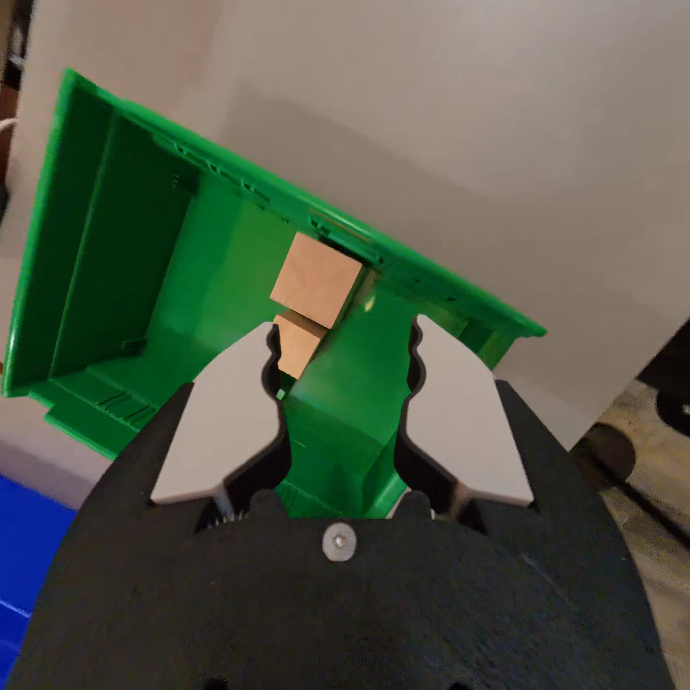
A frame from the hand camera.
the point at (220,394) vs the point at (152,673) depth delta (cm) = 4.9
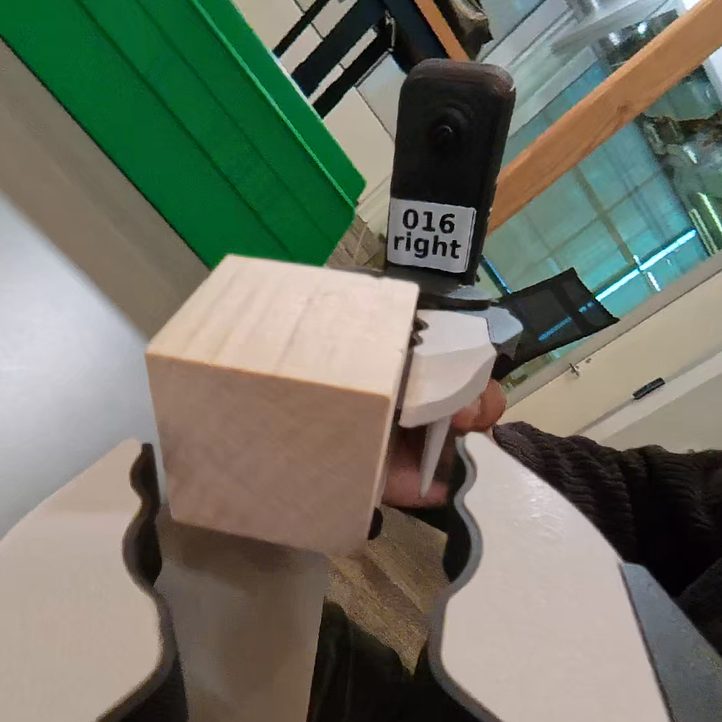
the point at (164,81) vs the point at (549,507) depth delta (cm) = 27.6
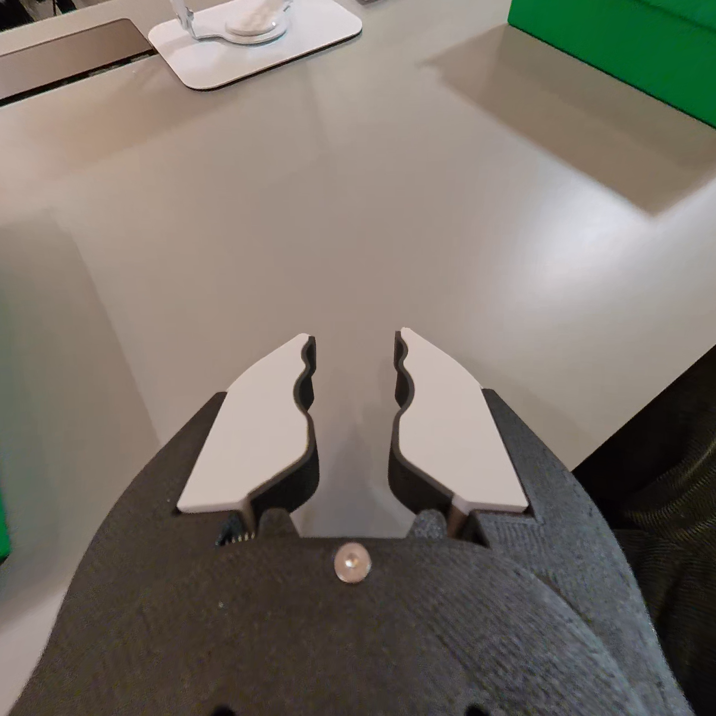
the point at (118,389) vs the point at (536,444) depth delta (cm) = 11.8
